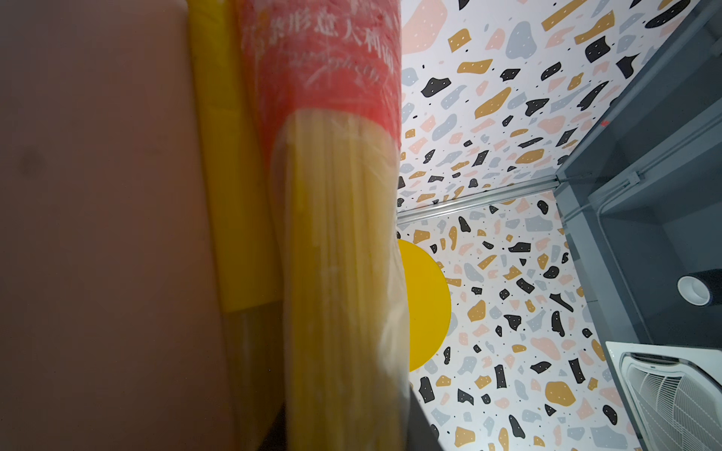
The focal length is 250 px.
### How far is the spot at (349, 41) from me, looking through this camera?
It's 2.9 in away.

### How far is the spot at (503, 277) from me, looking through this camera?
It's 27.7 in away.

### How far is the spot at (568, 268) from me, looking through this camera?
It's 26.8 in away.

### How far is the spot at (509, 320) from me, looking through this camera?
It's 26.6 in away.

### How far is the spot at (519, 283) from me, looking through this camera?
It's 27.3 in away.

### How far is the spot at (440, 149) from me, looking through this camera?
It's 20.9 in away.

